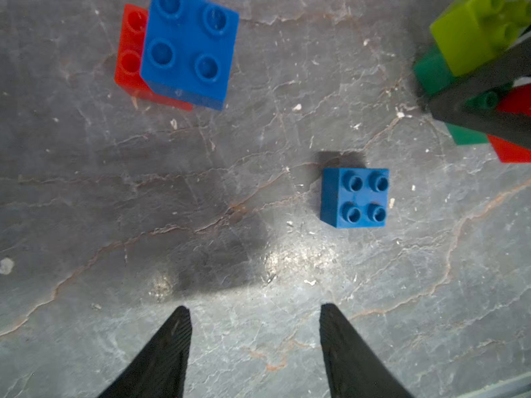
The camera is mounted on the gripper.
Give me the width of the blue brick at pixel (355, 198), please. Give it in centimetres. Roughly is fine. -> 4 cm.
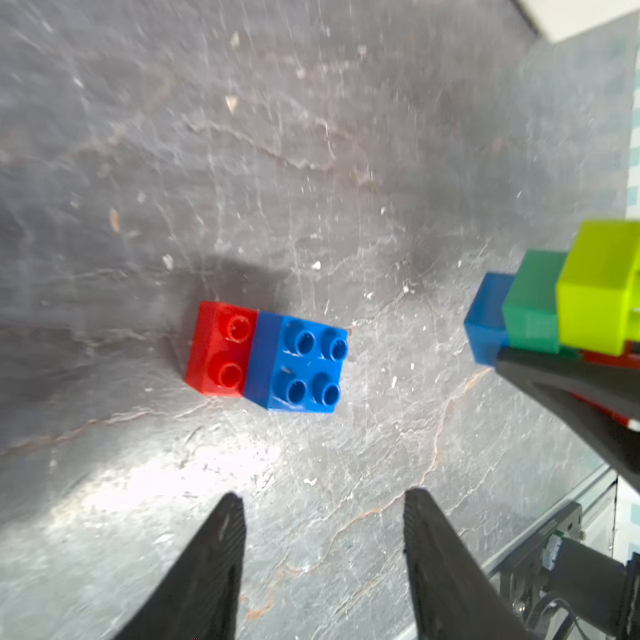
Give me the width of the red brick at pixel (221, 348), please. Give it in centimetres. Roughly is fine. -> 2 cm.
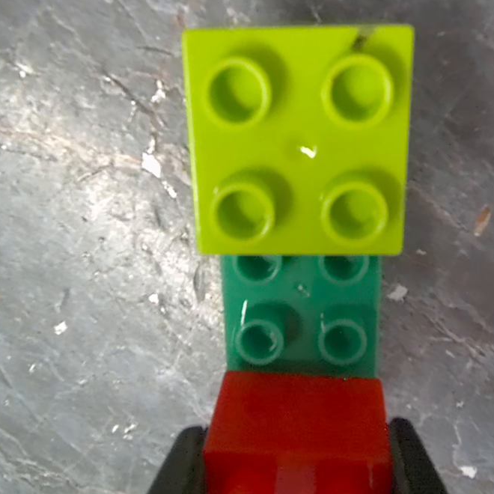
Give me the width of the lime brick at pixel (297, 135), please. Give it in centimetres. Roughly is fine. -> 3 cm.
